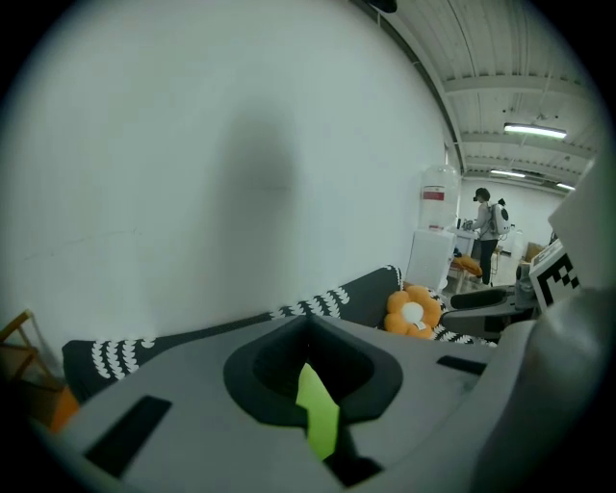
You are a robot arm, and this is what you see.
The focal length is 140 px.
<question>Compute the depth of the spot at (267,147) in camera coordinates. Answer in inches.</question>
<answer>Somewhere near 13.0 inches.</answer>
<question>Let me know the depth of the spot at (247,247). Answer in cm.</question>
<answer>36.6 centimeters or so.</answer>
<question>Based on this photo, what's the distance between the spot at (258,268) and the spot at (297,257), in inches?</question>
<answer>~5.0 inches</answer>
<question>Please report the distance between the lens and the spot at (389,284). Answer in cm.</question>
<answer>Roughly 71.6 centimeters from the viewpoint.</answer>
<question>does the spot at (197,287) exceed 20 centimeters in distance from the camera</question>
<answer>yes</answer>
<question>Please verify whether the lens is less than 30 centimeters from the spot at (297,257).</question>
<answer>no</answer>
